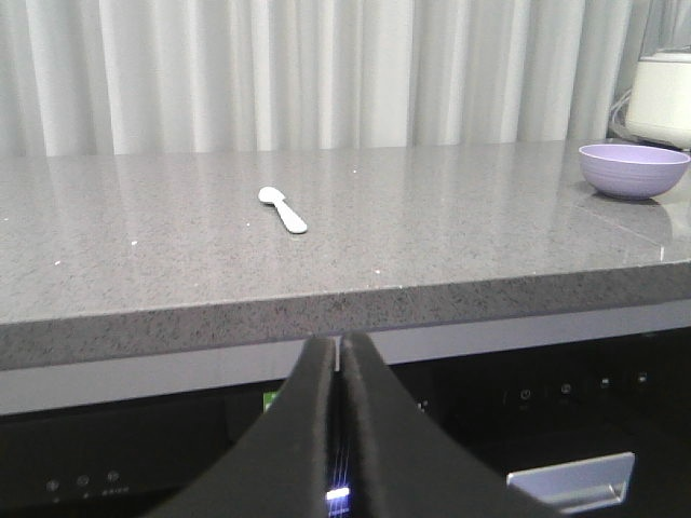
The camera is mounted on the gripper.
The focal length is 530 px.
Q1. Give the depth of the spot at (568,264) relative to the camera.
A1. 50.8 cm.

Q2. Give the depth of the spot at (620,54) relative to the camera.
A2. 112.7 cm.

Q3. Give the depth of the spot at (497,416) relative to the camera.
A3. 55.0 cm.

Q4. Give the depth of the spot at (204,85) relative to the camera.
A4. 98.8 cm.

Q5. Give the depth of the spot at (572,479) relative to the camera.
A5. 60.5 cm.

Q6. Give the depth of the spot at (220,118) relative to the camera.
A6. 103.1 cm.

